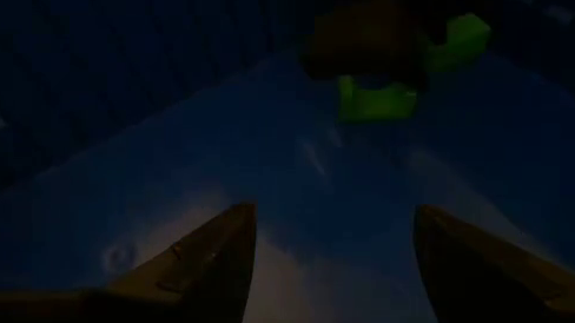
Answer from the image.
The surface at column 98, row 198 sits 30.8 cm from the camera.
The camera depth at the surface at column 243, row 301 is 9.3 cm.
The surface at column 404, row 146 appears at a camera distance of 30.9 cm.
The z-distance from the camera to the surface at column 272, row 195 is 29.5 cm.
